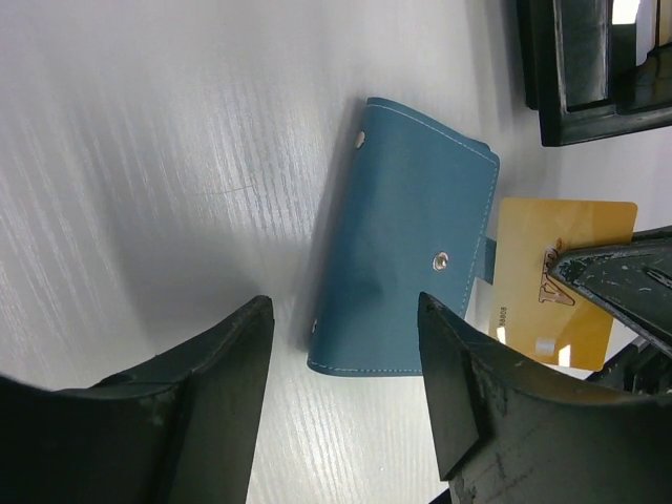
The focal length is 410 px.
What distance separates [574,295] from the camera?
0.185 m

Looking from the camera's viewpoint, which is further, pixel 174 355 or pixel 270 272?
pixel 270 272

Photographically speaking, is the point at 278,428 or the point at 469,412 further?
the point at 278,428

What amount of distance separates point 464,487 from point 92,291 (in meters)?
0.112

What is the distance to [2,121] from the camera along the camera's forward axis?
0.099 m

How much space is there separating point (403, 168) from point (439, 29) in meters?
0.063

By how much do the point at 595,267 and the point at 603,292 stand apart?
1.2cm

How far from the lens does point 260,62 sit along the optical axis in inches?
5.14

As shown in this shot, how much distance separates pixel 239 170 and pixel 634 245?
0.530ft

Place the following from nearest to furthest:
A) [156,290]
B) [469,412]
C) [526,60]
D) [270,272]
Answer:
1. [469,412]
2. [156,290]
3. [270,272]
4. [526,60]

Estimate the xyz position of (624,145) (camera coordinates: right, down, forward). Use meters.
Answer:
(0.192, -0.073, 0.275)

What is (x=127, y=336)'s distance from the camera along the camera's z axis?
0.128 metres

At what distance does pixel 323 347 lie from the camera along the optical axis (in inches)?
6.28

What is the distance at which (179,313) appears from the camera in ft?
0.443

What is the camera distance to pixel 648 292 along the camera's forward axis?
0.172 metres

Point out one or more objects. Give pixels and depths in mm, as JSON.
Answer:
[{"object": "reddish logo", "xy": [551, 291], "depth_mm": 189}, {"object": "blue wallet", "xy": [410, 232], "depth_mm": 163}, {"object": "yellow card", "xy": [531, 247], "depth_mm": 188}]

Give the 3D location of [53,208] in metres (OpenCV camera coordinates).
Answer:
(-0.078, -0.012, 0.109)

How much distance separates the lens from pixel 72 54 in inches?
4.08
